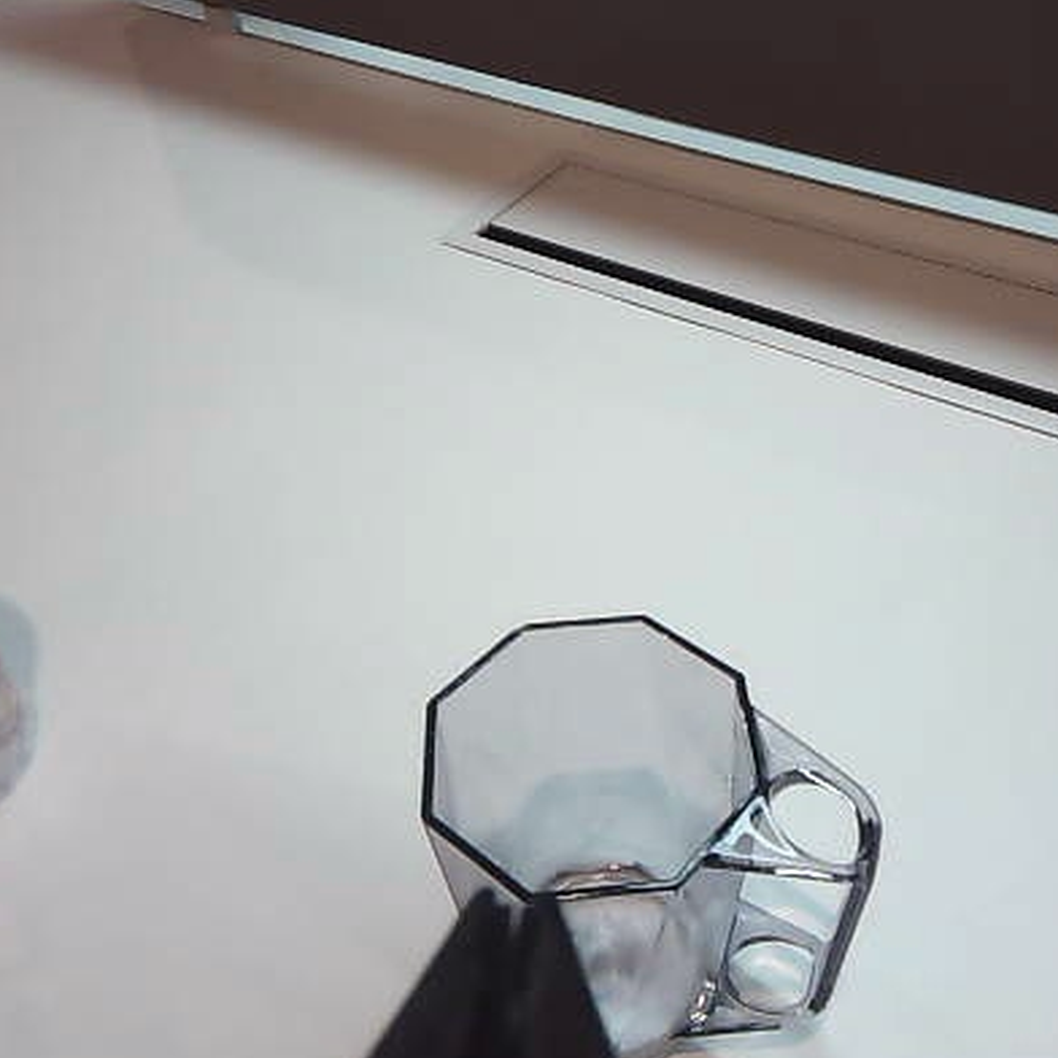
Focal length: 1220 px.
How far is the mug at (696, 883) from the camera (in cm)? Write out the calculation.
Physical size ≈ 12.9 cm
Edges: (475, 665), (821, 1006)
Size in pixels = sqrt((821 - 475)^2 + (1006 - 665)^2) = 486 px
Depth = focal length * physical size / size in pixels = 1220 * 12.9 / 486 = 32.4 cm
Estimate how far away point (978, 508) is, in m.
0.493
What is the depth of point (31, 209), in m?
0.682
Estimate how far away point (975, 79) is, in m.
0.601
